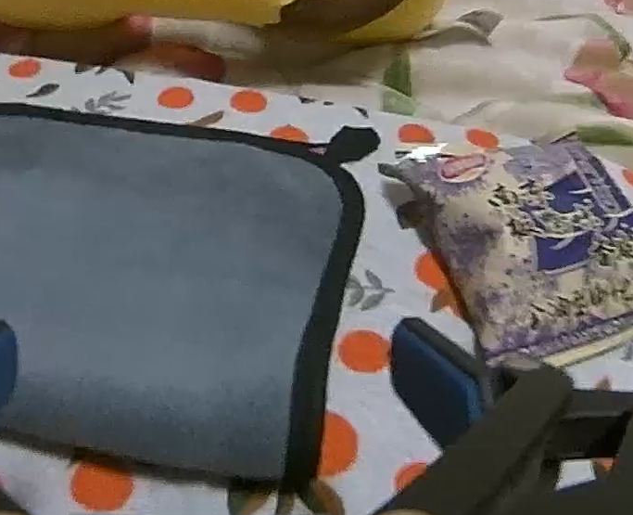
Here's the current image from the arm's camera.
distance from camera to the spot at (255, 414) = 20.8 centimetres
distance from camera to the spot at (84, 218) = 28.3 centimetres
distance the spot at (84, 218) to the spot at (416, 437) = 16.4 centimetres
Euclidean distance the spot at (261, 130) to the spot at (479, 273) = 15.2 centimetres
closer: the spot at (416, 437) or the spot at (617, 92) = the spot at (416, 437)
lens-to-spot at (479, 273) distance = 28.1 centimetres
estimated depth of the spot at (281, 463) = 20.5 centimetres
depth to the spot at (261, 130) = 36.9 centimetres
